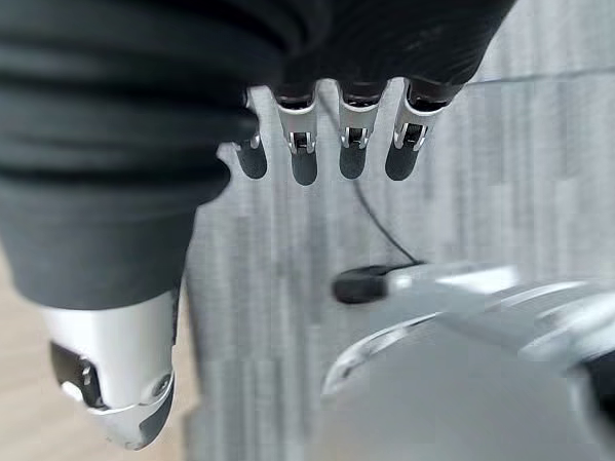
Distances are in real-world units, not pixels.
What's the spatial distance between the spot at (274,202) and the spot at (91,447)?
46.1 cm.
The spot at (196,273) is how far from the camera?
64.5 cm.
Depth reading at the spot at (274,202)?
63.6 cm.
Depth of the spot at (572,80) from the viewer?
60.7 cm.
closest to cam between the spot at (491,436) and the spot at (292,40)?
The spot at (292,40).
